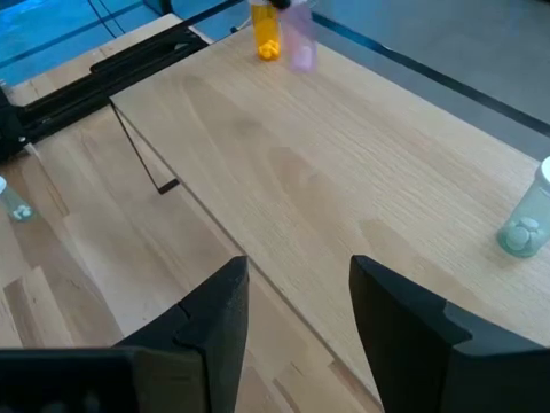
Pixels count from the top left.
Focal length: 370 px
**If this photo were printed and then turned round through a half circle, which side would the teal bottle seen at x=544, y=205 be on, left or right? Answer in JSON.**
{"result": "left"}

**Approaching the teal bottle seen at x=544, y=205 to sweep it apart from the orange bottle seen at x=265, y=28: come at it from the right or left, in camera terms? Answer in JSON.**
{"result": "left"}

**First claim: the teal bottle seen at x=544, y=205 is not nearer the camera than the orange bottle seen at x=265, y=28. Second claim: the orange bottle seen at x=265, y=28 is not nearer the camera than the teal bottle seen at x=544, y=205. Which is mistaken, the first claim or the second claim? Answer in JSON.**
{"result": "the first claim"}

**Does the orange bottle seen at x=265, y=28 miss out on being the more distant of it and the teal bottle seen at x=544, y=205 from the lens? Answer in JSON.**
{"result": "no"}

